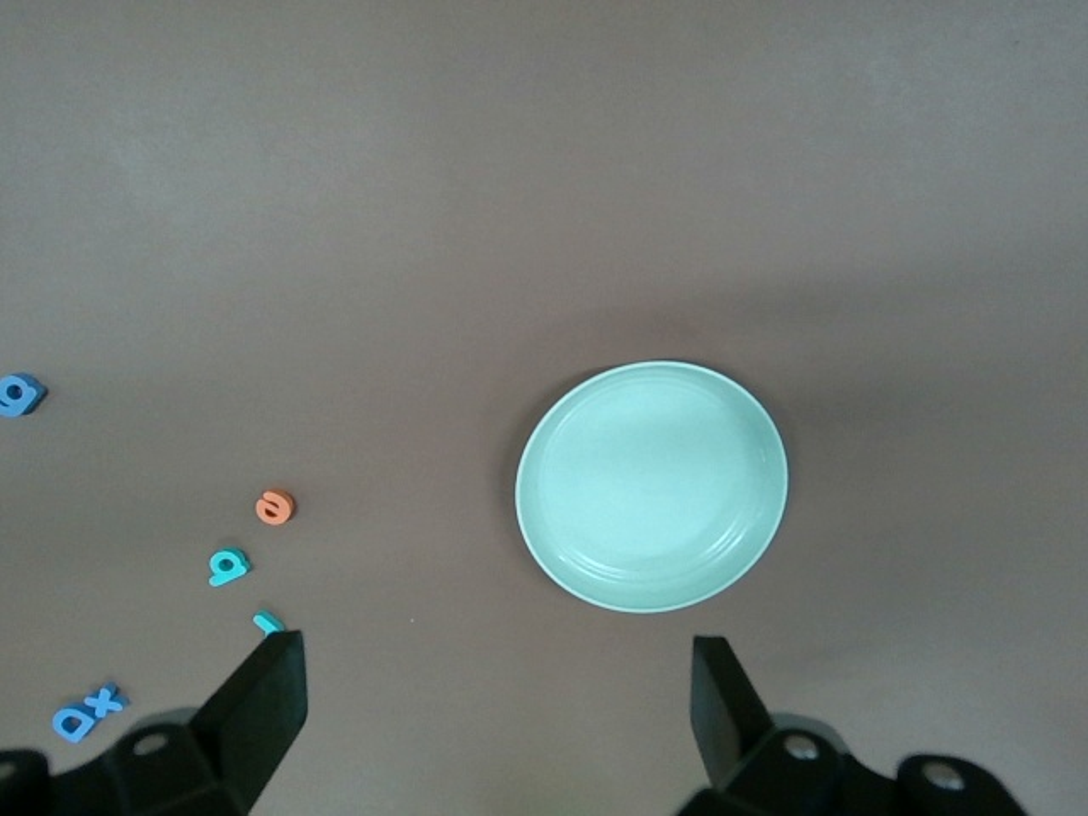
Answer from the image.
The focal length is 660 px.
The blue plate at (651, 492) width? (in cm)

19.8cm

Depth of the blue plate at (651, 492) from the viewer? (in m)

It's roughly 0.499m from the lens.

